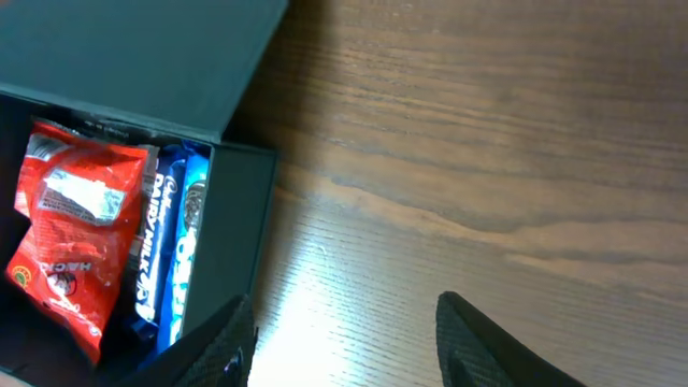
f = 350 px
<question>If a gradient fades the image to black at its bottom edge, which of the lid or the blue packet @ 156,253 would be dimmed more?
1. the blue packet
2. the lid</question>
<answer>1</answer>
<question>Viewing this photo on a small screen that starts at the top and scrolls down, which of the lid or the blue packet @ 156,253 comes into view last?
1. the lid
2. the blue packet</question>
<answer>2</answer>
